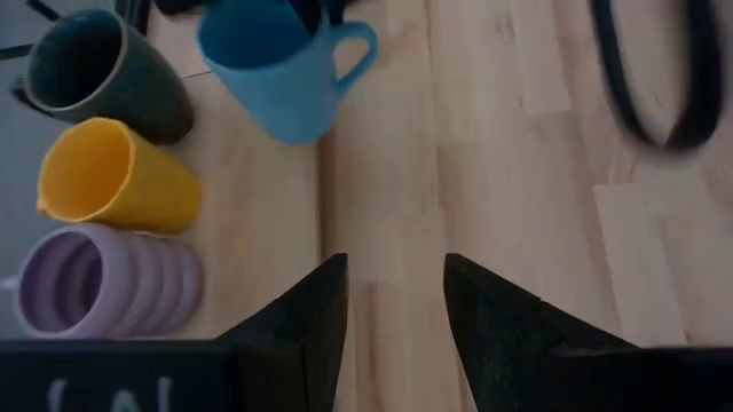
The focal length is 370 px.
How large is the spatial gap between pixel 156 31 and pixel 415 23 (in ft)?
1.081

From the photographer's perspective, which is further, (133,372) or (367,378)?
(367,378)

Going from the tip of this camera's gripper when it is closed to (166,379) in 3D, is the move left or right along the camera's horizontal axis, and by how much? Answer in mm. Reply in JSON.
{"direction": "left", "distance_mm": 29}

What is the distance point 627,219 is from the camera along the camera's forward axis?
0.326 meters

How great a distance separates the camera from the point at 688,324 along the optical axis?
0.979 ft

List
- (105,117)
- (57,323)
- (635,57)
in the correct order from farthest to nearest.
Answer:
(635,57) > (105,117) > (57,323)

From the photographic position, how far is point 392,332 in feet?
1.111

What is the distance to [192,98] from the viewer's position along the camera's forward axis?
38.8 cm

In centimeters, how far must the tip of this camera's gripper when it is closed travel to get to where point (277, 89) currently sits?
17.2

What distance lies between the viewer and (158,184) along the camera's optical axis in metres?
0.311

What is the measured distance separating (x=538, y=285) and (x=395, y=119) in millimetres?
212

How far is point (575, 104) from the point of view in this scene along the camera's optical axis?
1.180ft

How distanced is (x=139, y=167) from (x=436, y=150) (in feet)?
0.865

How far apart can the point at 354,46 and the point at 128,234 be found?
298 mm

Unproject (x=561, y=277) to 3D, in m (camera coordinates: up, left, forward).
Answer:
(-0.060, -0.170, 0.325)

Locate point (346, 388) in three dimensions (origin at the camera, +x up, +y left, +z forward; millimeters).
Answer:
(-162, 20, 334)

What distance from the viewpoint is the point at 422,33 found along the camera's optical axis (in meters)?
0.408

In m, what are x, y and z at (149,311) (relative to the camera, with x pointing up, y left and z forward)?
(-0.080, 0.171, 0.287)

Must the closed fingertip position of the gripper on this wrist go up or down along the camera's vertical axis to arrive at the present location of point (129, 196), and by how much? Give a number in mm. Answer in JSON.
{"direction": "up", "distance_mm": 29}

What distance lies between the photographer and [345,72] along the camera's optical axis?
41.3cm

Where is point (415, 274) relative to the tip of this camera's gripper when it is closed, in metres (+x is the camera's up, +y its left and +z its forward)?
(-0.041, -0.033, 0.238)

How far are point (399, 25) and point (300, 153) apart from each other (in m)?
0.196

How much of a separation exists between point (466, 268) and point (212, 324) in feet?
0.953

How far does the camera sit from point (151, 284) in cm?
28.6

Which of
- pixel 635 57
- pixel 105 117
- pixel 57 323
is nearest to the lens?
pixel 57 323

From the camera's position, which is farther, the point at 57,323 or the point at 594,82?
the point at 594,82
